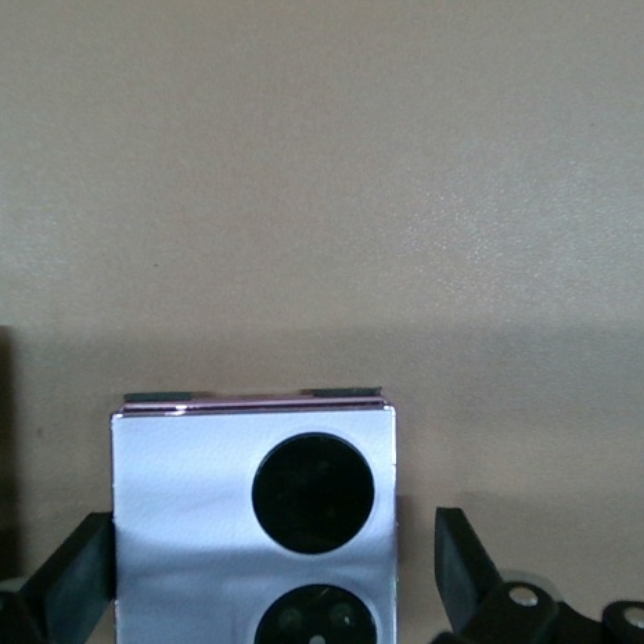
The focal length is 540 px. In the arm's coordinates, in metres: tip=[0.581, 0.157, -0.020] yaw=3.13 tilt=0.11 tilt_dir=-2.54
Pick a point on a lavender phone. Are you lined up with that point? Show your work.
Lavender phone: pixel (254, 513)
Spot straight below the gripper: (279, 520)
Error right in the image ≈ -0.007 m
Error up in the image ≈ 0.014 m
Image right, in the arm's axes = (cos(yaw), sin(yaw)) = (cos(3.13), sin(3.13)) = (-1.000, 0.012)
Image up, in the arm's axes = (-sin(yaw), cos(yaw)) = (-0.012, -1.000)
Move = error right × image right + error up × image up = -0.007 × (-1.000, 0.012) + 0.014 × (-0.012, -1.000) = (0.007, -0.014) m
New position = tip + move = (0.581, 0.157) + (0.007, -0.014) = (0.588, 0.143) m
Distance to move = √(0.007² + (-0.014)²) = 0.016 m
Lined up (within 0.02 m)? 0.016 < 0.02, so yes
